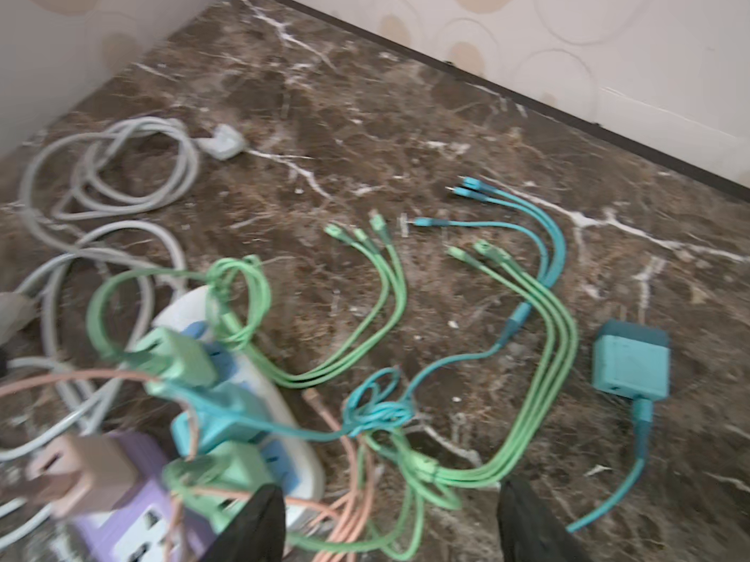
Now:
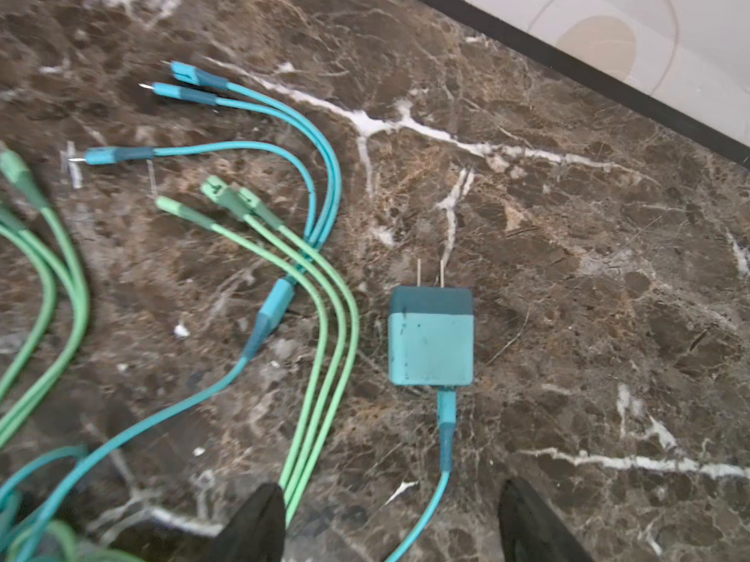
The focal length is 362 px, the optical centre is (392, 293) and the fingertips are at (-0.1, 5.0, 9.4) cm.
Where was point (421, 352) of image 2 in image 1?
[627, 364]
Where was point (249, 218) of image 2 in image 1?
[504, 264]
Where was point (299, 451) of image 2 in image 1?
[528, 412]
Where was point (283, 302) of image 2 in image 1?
[524, 315]
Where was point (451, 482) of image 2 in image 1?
[642, 476]
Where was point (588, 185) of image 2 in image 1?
out of view
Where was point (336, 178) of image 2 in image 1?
[561, 249]
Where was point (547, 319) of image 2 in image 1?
[731, 375]
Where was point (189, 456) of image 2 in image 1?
[450, 400]
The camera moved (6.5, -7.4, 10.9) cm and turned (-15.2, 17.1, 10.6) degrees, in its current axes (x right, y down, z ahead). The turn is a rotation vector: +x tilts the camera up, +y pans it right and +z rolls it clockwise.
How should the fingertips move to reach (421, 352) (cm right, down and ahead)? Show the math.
In image 1: (627, 364)
Lens distortion: small
Without the rotation = (627, 364) rotated by (15.2, -17.1, -10.6) degrees = (494, 235)
Disparity in y = 235 - 352 = -117 px
Pixels from centre = 235 - 293 = -58 px
Depth = (focal length * move down - pixels from centre * move ahead) / disparity = (362 * (-7.4) - (-58) * 10.9) / (-117) = (-2678.8 - (-632.2)) / (-117) = -2046.6 / (-117) = 17.5 cm
Right of the camera ≈ 1.4 cm
Down from the camera ≈ 2.6 cm
Offset = (right, down, depth) - fingertips = (1.4, 2.6, 17.5) - (-0.1, 5.0, 9.4) = (1.5, -2.4, 8.1) cm
Between the fingers? no
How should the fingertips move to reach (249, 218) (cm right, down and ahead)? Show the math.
In image 1: (504, 264)
Lens distortion: small
Without the rotation = (504, 264) rotated by (15.2, -17.1, -10.6) degrees = (380, 155)
Disparity in x = 380 - 249 = 131 px
Pixels from centre = 380 - 392 = -12 px
Depth = (focal length * move right - pixels from centre * move ahead) / disparity = (362 * 6.5 - (-12) * 10.9) / 131 = (2353 - (-130.8)) / 131 = 2483.8 / 131 = 19.0 cm
Right of the camera ≈ -7.5 cm
Down from the camera ≈ -3.7 cm
Offset = (right, down, depth) - fingertips = (-7.5, -3.7, 19.0) - (-0.1, 5.0, 9.4) = (-7.4, -8.7, 9.6) cm
Between the fingers? no
